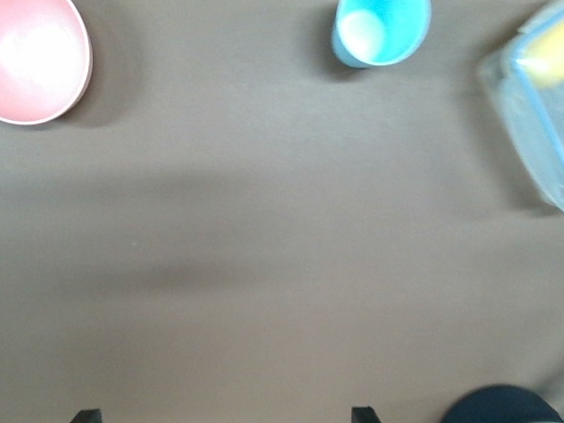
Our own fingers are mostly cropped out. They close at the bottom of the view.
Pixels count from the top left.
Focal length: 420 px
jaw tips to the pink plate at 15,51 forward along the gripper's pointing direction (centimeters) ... 29.6
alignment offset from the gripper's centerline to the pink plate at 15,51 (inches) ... left 9.2 / up 9.5
